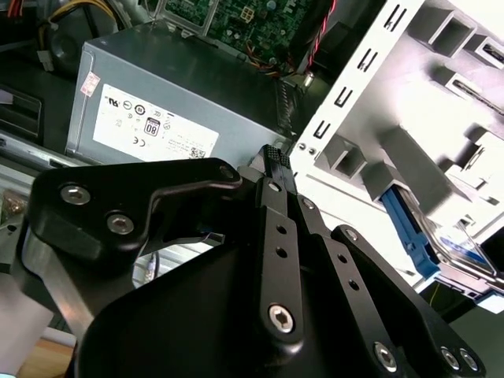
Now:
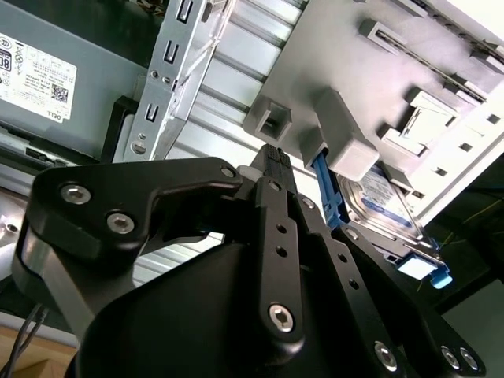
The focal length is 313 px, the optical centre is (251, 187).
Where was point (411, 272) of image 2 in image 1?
[489, 307]
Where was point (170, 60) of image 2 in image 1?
[317, 134]
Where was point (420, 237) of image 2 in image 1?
[495, 273]
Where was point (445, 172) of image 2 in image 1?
[497, 202]
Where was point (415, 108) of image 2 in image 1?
[479, 146]
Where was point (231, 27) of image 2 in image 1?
hidden
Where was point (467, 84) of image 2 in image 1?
out of view
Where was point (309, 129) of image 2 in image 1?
[372, 164]
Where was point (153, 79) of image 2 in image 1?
[300, 150]
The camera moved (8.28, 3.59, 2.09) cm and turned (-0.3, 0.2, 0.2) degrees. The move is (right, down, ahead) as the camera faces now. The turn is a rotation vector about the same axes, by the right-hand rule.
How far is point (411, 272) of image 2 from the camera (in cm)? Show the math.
Match in image 1: (489, 307)
Lens distortion: small
Corrected for the turn = (489, 307) rotated by (0.3, -0.2, -0.2) degrees = (487, 304)
Shift in x = 487 - 411 = 76 px
Pixels from centre = 487 - 251 = 236 px
Depth = (focal length * move right - pixels from centre * move ahead) / shift = (313 * 8.28 - 236 * 2.09) / 76 = (2591.64 - 493.24) / 76 = 2098.4 / 76 = 27.6 cm
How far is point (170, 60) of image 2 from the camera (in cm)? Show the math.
Match in image 1: (317, 134)
Lens distortion: small
Corrected for the turn = (317, 134) rotated by (0.3, -0.2, -0.2) degrees = (316, 132)
Shift in x = 316 - 170 = 146 px
Pixels from centre = 316 - 251 = 65 px
Depth = (focal length * move right - pixels from centre * move ahead) / shift = (313 * 8.28 - 65 * 2.09) / 146 = (2591.64 - 135.85) / 146 = 2455.79 / 146 = 16.8 cm
